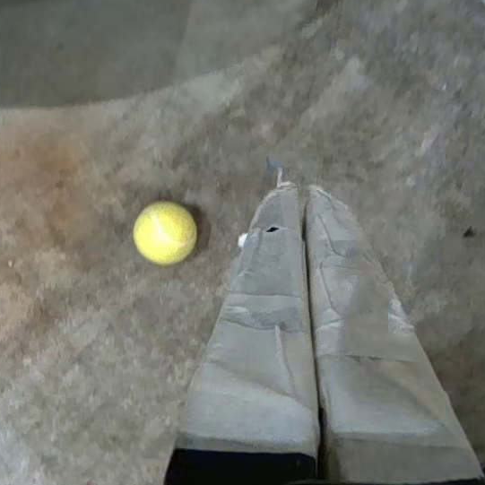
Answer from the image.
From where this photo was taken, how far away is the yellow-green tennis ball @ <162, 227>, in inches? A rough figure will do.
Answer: 23
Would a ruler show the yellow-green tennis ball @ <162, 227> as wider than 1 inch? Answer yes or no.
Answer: yes
